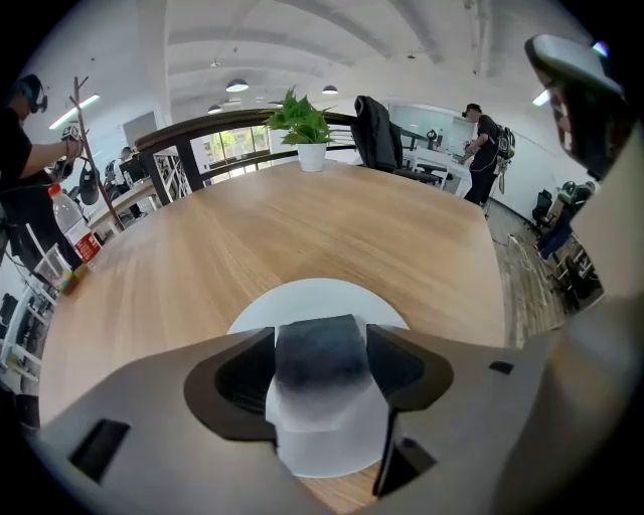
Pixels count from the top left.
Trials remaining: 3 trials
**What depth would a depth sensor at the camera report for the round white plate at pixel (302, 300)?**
14.1 cm

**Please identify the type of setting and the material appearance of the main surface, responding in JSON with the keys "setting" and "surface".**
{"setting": "indoor open-plan workspace", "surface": "light wood-grain tabletop"}

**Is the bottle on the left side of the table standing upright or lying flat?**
Standing upright

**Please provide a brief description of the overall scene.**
The photograph offers a wide, fisheye view across a wooden table holding a round white item, a potted green plant and a bottle with a red and white label. Beyond the table is a bright indoor workspace with a white ceiling, hanging lamps, desks and chairs. A person stands on the left, and another person wearing a cap and a backpack stands on the right.

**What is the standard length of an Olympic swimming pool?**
An Olympic swimming pool is 50 metres long.

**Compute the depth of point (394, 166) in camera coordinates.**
97.1 cm

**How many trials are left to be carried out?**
There are 3 trials remaining.

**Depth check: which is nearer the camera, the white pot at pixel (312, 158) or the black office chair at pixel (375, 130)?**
The white pot

